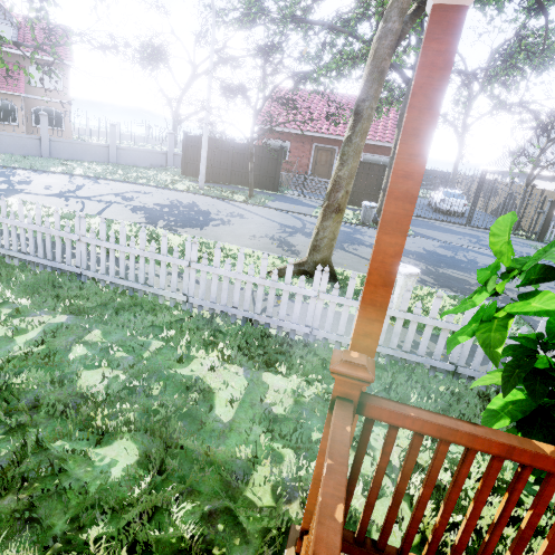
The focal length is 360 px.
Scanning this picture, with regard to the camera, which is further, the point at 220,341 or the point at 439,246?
the point at 439,246

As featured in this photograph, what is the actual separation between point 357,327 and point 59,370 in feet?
10.9

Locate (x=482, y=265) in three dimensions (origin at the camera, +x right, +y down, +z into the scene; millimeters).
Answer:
(6901, -445, 12045)

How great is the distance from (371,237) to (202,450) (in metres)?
11.7

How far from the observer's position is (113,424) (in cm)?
331

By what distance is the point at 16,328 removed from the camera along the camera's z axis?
4308mm

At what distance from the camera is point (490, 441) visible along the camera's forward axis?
4.42ft

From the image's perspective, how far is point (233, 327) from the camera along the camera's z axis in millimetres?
5208

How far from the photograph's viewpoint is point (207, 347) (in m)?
4.79

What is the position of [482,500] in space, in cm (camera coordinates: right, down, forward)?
(81, 88, 146)

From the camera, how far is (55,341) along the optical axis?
170 inches

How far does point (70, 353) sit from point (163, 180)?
16296 mm

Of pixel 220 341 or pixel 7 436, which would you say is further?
pixel 220 341

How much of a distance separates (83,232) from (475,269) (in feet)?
35.9

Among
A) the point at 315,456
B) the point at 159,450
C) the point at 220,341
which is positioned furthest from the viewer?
the point at 220,341

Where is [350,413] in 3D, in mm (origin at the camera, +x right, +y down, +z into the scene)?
(270, 503, 1355)

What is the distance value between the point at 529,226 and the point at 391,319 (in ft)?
57.4

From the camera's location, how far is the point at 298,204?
17970 mm

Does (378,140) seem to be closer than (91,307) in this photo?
No

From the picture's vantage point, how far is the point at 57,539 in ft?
7.79

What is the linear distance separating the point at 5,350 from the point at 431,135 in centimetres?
471

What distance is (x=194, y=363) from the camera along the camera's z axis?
434 centimetres

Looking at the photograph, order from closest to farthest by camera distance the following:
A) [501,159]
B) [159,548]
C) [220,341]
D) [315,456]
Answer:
[159,548] < [315,456] < [220,341] < [501,159]
